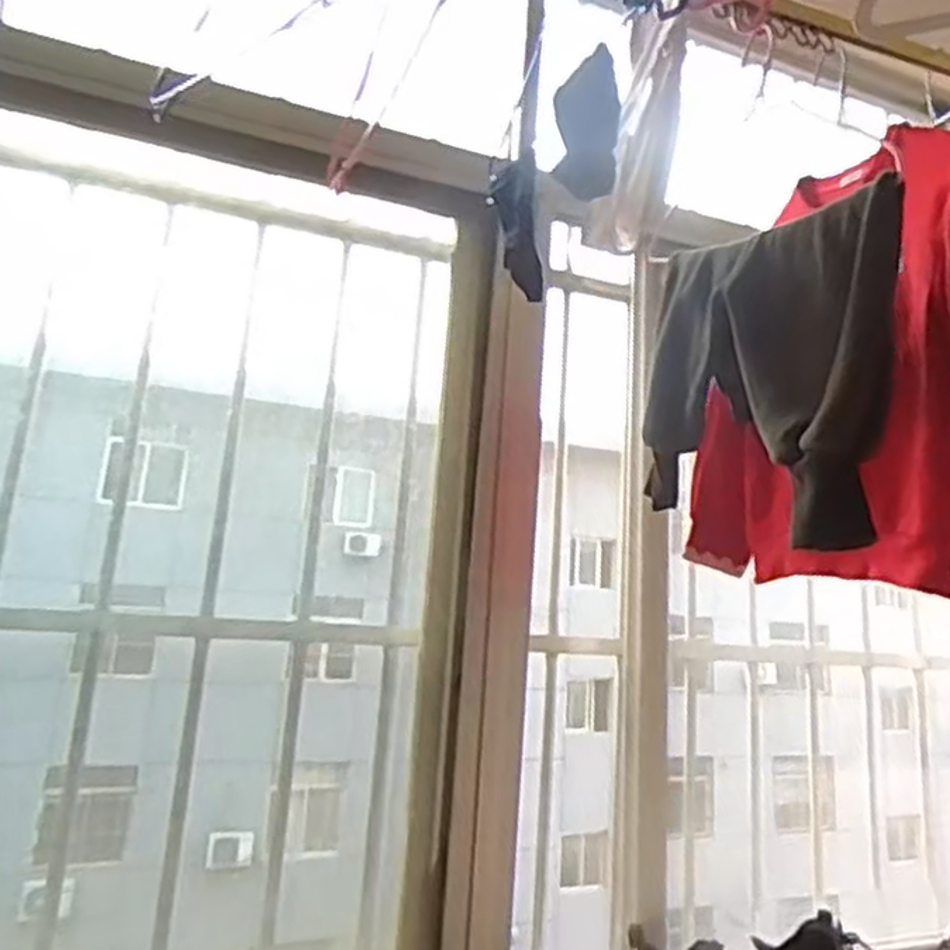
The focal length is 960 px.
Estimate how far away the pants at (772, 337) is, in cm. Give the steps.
Edge pixels: (883, 170), (845, 551)
True span ≈ 35.3 cm
Span in the image = √((883 − 845)² + (551 − 170)²) = 383 px
Depth = focal length × true span / span in the image = 960 × 35.3 / 383 = 88.5 cm
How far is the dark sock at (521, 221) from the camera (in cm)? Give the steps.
Edge pixels: (516, 159), (529, 302)
True span ≈ 14.2 cm
Span in the image = √((529 − 516)² + (302 − 159)²) = 144 px
Depth = focal length × true span / span in the image = 960 × 14.2 / 144 = 94.7 cm
